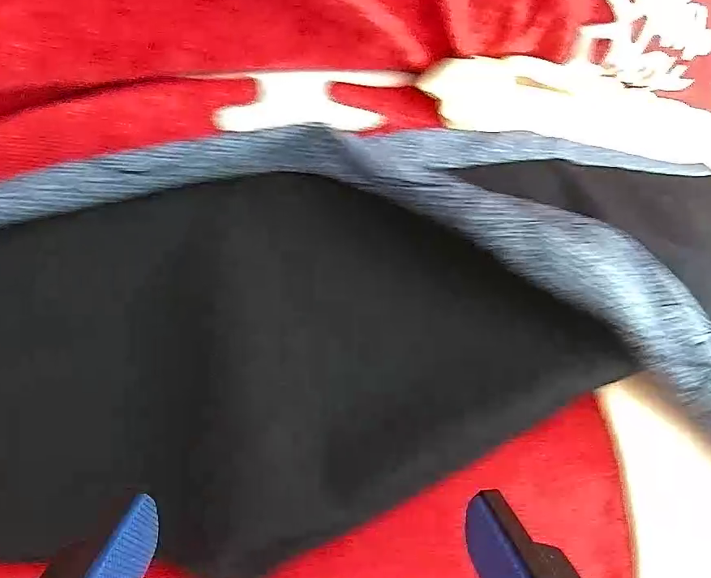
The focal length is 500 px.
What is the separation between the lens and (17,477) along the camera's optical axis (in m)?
0.169

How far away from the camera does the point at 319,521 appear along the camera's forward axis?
18.1 centimetres

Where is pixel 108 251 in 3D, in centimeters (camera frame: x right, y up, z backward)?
(-12.3, 2.2, -23.0)

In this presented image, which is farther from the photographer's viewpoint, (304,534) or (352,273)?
(352,273)

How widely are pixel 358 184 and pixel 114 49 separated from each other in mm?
166

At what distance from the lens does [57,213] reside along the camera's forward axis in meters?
0.232

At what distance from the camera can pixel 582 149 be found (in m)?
0.360

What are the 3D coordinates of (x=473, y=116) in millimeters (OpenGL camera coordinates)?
(82, 120, -325)

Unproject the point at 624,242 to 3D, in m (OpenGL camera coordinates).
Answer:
(0.131, 0.026, -0.220)

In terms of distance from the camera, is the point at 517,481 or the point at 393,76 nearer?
the point at 517,481

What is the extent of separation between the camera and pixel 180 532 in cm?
17.4

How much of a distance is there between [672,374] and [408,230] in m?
0.165

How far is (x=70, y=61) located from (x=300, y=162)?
0.155 meters

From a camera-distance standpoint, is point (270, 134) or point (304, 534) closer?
point (304, 534)

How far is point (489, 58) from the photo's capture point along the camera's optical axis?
13.00 inches

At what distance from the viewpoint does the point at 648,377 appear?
0.815 ft

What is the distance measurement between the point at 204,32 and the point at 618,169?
328 millimetres

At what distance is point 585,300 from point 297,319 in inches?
5.30

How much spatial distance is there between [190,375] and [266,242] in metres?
0.079

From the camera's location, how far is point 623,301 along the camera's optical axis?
0.681 ft

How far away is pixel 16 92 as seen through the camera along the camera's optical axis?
240 millimetres
